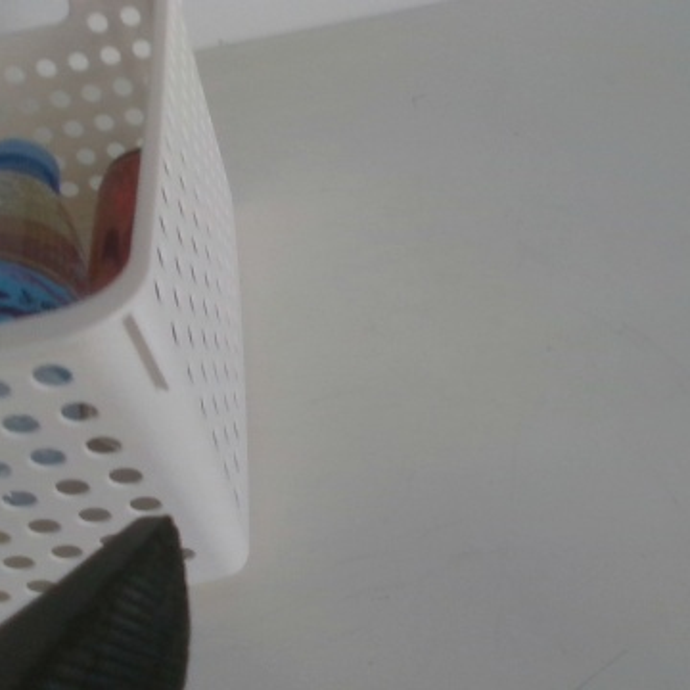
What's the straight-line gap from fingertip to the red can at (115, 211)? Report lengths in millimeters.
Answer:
about 309 millimeters
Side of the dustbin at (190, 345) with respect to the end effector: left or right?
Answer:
left
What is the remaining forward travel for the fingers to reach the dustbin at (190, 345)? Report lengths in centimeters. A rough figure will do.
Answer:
about 14 centimeters
